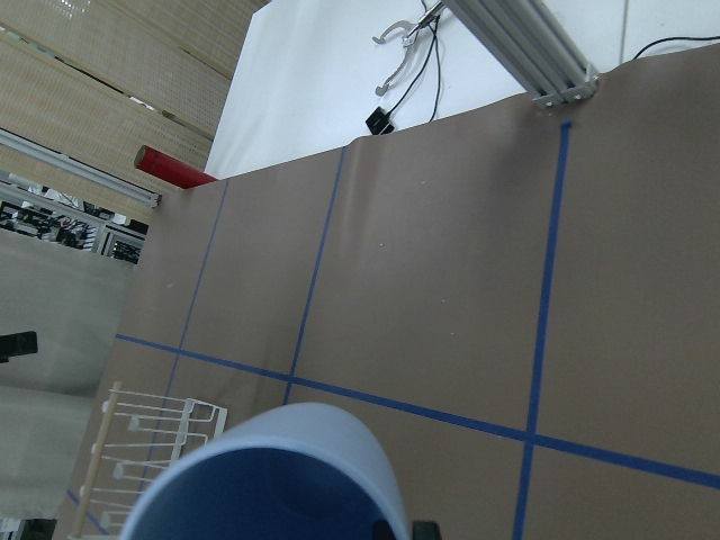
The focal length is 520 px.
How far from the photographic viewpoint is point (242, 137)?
1.438 meters

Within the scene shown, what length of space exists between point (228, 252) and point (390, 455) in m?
0.602

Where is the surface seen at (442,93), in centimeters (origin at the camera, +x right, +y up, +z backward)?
(14.4, 30.4, -90.6)

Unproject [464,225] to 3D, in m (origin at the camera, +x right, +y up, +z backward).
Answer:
(0.130, 0.053, -0.648)

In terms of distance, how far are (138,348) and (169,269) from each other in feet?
0.662

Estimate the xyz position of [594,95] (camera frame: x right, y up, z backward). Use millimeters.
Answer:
(257, 190, -569)

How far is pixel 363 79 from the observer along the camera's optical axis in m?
1.096

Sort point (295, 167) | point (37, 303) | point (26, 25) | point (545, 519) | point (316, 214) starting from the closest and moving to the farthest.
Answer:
point (545, 519), point (316, 214), point (295, 167), point (26, 25), point (37, 303)

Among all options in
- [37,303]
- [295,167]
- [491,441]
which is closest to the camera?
[491,441]

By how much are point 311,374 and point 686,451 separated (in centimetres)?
48.9

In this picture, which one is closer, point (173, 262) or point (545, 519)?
point (545, 519)

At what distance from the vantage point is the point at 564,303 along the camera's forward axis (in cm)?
52.4

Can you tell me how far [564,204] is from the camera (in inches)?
21.95

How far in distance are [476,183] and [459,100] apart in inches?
10.95

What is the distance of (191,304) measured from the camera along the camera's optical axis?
111.9 cm

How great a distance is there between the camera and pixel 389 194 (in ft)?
2.520

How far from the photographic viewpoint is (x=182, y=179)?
134.1 centimetres

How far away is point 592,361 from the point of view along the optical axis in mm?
486

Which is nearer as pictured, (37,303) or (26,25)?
(26,25)

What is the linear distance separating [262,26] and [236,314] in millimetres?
1021

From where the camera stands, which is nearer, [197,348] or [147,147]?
[197,348]

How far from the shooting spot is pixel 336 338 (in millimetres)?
753

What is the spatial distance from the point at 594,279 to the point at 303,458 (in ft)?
1.270
